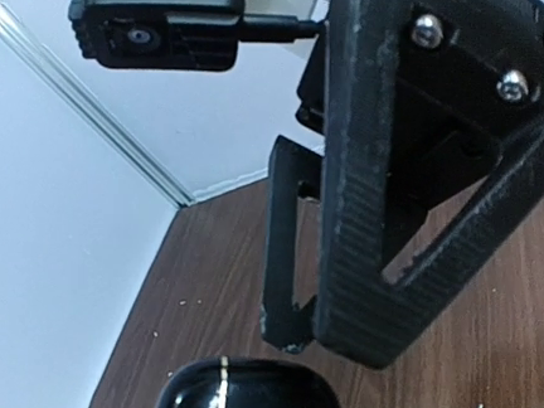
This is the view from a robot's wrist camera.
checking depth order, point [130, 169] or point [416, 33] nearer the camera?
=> Pretty sure it's point [416, 33].
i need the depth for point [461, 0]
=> Maybe 7.4 cm.
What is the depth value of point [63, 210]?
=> 62.7 cm from the camera.
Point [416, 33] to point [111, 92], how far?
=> 70.4 cm or so.
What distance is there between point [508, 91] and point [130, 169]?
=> Approximately 75.6 cm.
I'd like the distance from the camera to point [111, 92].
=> About 68.9 cm.
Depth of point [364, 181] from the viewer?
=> The depth is 7.3 cm.
